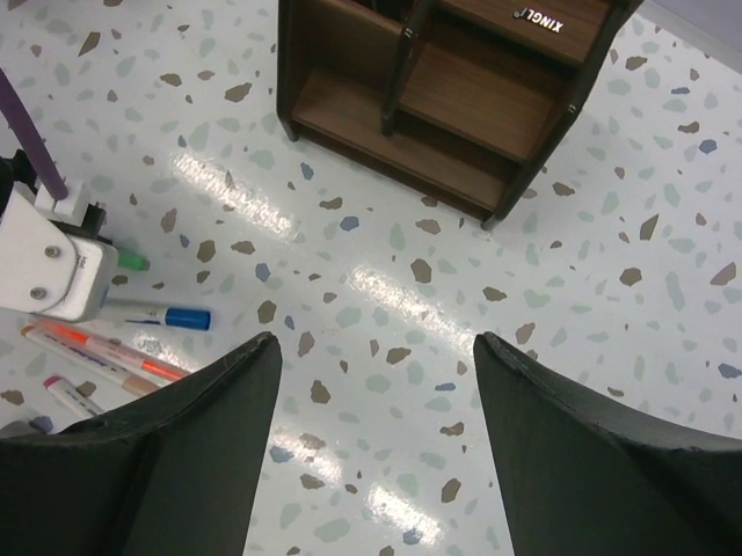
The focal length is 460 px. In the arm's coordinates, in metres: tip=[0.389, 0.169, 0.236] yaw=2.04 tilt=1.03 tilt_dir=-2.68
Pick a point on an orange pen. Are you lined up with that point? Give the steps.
Orange pen: at (132, 359)
Where the gripper would land if lowered straight down: (373, 348)
Error right in the image ≈ -0.190 m
Error up in the image ≈ -0.009 m
Image right, in the arm's axes = (cos(yaw), sin(yaw)) = (cos(2.04), sin(2.04)) = (-0.452, 0.892)
Image up, in the arm's axes = (-sin(yaw), cos(yaw)) = (-0.892, -0.452)
Move = error right * image right + error up * image up = -0.190 * (-0.452, 0.892) + (-0.009) * (-0.892, -0.452) = (0.094, -0.165) m
Target = tip + move = (0.389, 0.169) + (0.094, -0.165) = (0.483, 0.004) m
Distance to move = sqrt(0.094^2 + (-0.165)^2) = 0.190 m
Lined up (within 0.02 m)? 0.190 >= 0.02, so no
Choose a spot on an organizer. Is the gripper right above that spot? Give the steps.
Organizer: at (455, 99)
Where the gripper would land if lowered straight down: (373, 348)
Error right in the image ≈ 0.053 m
Error up in the image ≈ 0.160 m
Image right, in the arm's axes = (cos(yaw), sin(yaw)) = (cos(2.04), sin(2.04)) = (-0.452, 0.892)
Image up, in the arm's axes = (-sin(yaw), cos(yaw)) = (-0.892, -0.452)
Move = error right * image right + error up * image up = 0.053 * (-0.452, 0.892) + 0.160 * (-0.892, -0.452) = (-0.167, -0.025) m
Target = tip + move = (0.389, 0.169) + (-0.167, -0.025) = (0.222, 0.144) m
Distance to move = sqrt((-0.167)^2 + (-0.025)^2) = 0.169 m
Lined up (within 0.02 m)? 0.169 >= 0.02, so no
